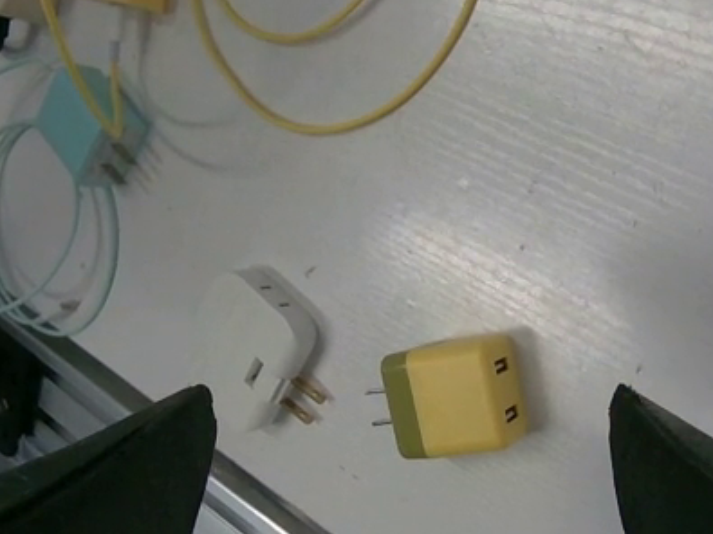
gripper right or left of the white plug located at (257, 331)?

right

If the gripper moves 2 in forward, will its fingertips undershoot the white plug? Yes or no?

yes

